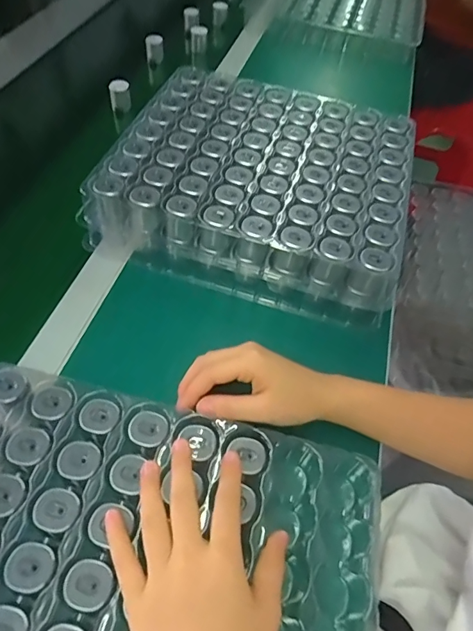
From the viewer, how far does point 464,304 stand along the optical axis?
27.25 inches

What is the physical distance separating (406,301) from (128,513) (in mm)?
547

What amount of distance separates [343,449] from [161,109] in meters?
0.460

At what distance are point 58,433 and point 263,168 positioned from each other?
342 mm

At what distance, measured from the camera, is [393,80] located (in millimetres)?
883

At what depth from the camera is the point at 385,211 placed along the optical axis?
0.467 meters

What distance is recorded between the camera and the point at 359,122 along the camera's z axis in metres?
0.573

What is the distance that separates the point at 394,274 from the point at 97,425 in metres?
0.292

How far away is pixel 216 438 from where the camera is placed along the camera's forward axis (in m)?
0.339

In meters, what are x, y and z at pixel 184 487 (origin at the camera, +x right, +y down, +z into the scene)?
(-0.036, 0.118, 0.302)

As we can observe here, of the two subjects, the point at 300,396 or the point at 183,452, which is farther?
the point at 300,396

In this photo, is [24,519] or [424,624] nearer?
[24,519]

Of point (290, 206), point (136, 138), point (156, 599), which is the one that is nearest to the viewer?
point (156, 599)

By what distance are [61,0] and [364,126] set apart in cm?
150.0

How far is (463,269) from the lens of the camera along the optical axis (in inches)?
28.71

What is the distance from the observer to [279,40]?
94.2 cm

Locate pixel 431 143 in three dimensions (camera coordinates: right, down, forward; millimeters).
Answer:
(713, -628, 1604)

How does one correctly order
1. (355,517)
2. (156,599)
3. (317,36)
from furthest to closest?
1. (317,36)
2. (355,517)
3. (156,599)

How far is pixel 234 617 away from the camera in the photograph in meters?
0.249

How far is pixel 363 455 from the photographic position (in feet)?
1.120

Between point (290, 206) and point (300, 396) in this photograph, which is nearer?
point (300, 396)

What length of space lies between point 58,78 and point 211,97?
1.222 m

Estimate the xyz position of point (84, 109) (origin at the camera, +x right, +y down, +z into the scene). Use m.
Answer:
(-0.565, -0.766, 1.633)
